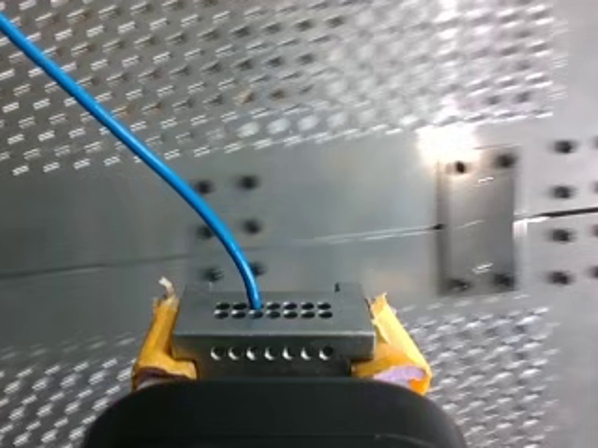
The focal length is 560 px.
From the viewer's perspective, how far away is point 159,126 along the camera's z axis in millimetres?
365

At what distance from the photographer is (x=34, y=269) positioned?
1.225 feet

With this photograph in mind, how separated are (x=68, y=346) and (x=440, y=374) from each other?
0.870 ft

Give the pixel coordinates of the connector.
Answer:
(268, 323)

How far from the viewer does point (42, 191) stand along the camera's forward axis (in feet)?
1.199

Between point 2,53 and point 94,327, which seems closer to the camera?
point 2,53

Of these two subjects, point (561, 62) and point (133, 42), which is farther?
point (561, 62)

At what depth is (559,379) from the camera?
419 mm

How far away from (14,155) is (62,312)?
0.362ft

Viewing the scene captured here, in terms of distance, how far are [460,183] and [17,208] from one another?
11.66 inches

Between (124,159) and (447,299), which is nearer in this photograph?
(124,159)

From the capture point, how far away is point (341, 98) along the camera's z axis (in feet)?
1.221

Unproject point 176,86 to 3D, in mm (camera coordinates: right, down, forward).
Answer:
(-79, -89, 362)

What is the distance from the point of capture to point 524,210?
1.292 ft

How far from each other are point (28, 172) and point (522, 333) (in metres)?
0.358

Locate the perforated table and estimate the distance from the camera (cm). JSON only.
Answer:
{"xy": [434, 144], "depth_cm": 38.2}

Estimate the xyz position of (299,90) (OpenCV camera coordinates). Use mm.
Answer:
(0, -87, 369)

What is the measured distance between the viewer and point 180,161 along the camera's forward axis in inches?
14.57

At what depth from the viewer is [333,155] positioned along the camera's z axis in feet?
1.240
